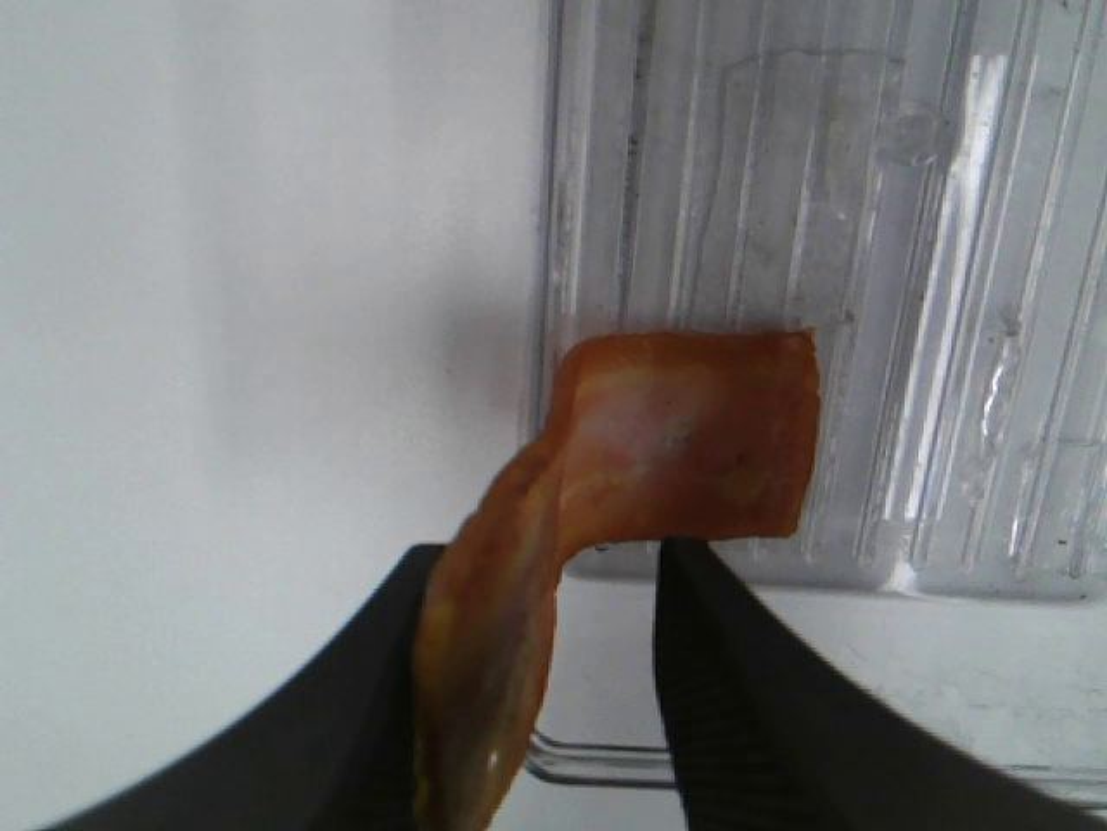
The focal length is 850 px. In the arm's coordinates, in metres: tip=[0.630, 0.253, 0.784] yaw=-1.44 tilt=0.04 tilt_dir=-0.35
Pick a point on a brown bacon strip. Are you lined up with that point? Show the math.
Brown bacon strip: pixel (692, 433)
Spot straight below the gripper: (540, 448)
Offset right in the image ≈ 0.029 m
Offset up in the image ≈ 0.005 m
Image right, in the arm's axes = (cos(yaw), sin(yaw)) = (cos(-1.44), sin(-1.44)) = (0.130, -0.991)
Image up, in the arm's axes = (-sin(yaw), cos(yaw)) = (0.991, 0.130)
Move = offset right × image right + offset up × image up = 0.029 × (0.130, -0.991) + 0.005 × (0.991, 0.130) = (0.009, -0.028) m
Goal = tip + move = (0.630, 0.253) + (0.009, -0.028) = (0.639, 0.225) m
Length of the move = √(0.009² + (-0.028)²) = 0.029 m
Lined up (within 0.02 m)? 0.029 ≥ 0.02, so no
